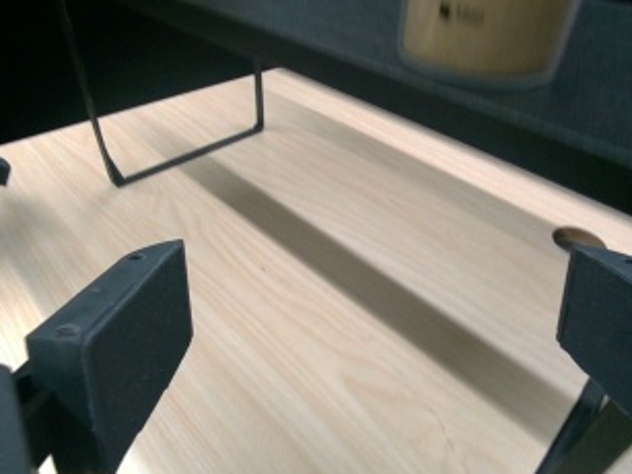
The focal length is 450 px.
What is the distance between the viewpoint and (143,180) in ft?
1.592

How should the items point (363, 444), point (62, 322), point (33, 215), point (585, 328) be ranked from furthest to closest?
point (33, 215) > point (363, 444) > point (585, 328) > point (62, 322)

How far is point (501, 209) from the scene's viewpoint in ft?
1.436

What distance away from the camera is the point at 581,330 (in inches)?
3.50

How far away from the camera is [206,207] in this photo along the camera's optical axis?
446mm

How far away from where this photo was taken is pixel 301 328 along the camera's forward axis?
12.81 inches

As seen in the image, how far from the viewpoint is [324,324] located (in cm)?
32.8

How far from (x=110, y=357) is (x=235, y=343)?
258 mm

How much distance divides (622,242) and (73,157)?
1.913 feet

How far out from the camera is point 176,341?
9.0 centimetres

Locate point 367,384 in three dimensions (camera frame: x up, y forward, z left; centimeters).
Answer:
(-9.5, 29.0, -3.4)

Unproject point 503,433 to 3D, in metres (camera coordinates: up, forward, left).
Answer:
(-0.117, 0.261, -0.111)

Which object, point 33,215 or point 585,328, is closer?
point 585,328

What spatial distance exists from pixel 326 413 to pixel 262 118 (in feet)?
1.325

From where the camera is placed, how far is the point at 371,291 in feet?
1.160

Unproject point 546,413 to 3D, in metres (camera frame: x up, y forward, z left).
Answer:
(-0.109, 0.271, -0.143)

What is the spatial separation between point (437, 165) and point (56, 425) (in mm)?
486

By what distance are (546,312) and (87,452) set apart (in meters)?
0.342

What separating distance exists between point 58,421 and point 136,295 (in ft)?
0.067

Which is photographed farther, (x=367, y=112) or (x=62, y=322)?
(x=367, y=112)

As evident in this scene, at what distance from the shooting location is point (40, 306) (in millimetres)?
345

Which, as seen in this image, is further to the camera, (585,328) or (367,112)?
(367,112)

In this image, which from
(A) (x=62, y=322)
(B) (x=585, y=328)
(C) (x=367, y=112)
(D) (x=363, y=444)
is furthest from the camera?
(C) (x=367, y=112)
